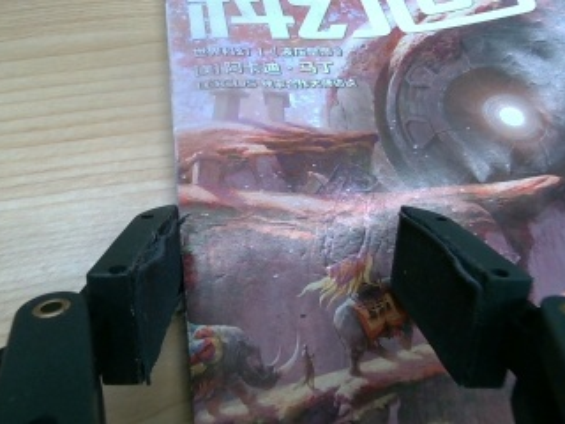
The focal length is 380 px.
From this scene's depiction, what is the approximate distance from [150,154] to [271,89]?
46mm

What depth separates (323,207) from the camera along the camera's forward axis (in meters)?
0.10

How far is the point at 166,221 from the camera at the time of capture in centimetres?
8.5

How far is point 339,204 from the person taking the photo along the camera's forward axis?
0.11 m

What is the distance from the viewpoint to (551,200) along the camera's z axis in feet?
0.40

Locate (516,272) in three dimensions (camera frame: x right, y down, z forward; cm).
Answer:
(4.2, 1.1, 7.2)

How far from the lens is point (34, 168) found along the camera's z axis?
4.65 inches

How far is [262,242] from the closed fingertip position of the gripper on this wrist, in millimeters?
16

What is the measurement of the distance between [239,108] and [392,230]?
61mm

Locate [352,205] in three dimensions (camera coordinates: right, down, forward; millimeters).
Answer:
(19, -2, 107)

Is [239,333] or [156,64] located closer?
[239,333]

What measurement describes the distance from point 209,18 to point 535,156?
12.6cm

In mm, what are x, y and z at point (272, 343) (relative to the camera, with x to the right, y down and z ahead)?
(-2, 31, 91)

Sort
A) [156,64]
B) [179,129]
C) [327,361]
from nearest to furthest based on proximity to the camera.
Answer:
[327,361] < [179,129] < [156,64]

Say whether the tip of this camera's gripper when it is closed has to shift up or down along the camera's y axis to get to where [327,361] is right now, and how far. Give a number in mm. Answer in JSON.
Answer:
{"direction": "down", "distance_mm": 29}

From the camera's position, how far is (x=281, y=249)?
3.86 inches

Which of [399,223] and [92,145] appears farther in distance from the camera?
[92,145]

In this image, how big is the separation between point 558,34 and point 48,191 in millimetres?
207

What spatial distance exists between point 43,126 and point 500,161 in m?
0.15

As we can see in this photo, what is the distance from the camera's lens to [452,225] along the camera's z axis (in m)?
0.09

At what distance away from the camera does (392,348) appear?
0.308 feet

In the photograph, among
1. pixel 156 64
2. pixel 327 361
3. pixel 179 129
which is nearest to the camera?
pixel 327 361

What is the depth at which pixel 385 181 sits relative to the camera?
0.12 metres

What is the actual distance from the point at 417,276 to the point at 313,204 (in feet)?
0.11

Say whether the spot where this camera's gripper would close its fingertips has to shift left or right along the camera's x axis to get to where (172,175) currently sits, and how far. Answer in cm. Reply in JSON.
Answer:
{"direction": "left", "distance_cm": 3.3}

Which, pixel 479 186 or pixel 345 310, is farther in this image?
pixel 479 186

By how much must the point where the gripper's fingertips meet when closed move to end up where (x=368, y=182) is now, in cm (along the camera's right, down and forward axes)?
(2.4, -1.5, 0.0)
